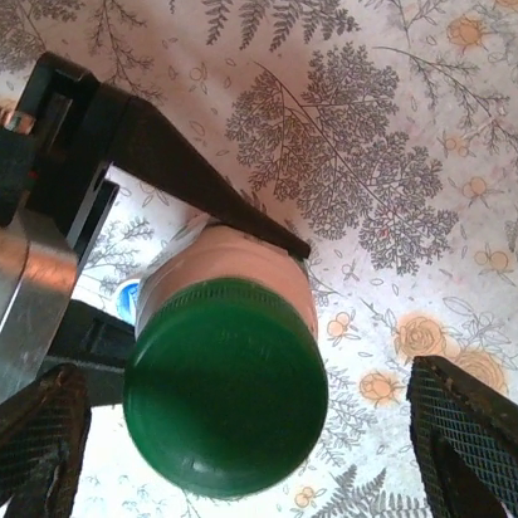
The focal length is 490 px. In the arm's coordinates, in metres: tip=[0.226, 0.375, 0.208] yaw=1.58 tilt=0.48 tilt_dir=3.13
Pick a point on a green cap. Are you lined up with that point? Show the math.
Green cap: at (225, 386)
Going straight down, the gripper lands at: (249, 384)
Offset right in the picture ≈ -0.004 m
Offset up in the picture ≈ 0.000 m
Picture right, in the arm's axes = (cos(yaw), sin(yaw)) = (cos(1.58), sin(1.58)) = (-0.009, 1.000)
Picture up, in the arm's axes = (-sin(yaw), cos(yaw)) = (-1.000, -0.009)
Move = offset right * picture right + offset up * picture up = -0.004 * (-0.009, 1.000) + 0.000 * (-1.000, -0.009) = (0.000, -0.004) m
Goal = tip + move = (0.226, 0.375) + (0.000, -0.004) = (0.226, 0.371) m
Distance to move = sqrt(0.000^2 + (-0.004)^2) = 0.004 m
Lined up (within 0.02 m)? 0.004 < 0.02, so yes
